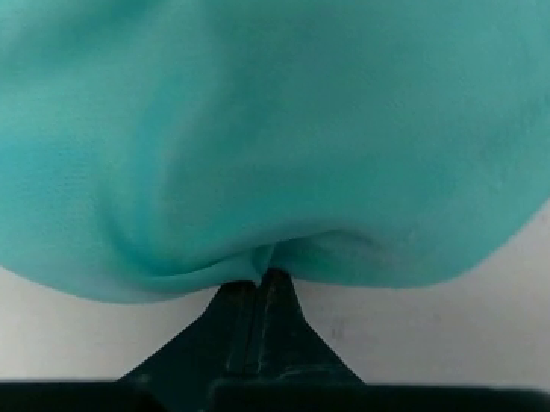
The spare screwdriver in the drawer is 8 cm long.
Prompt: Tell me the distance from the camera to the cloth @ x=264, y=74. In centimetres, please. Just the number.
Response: 12.7

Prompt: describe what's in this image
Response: A dark gripper is pinching the edge of a teal cloth in front of a pale, plain background.

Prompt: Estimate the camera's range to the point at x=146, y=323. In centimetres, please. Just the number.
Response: 15.8

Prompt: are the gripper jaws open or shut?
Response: Pinched nearly shut

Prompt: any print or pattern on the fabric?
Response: It looks plain, with no obvious print, just soft folds and creases.

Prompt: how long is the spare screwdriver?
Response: 8 cm

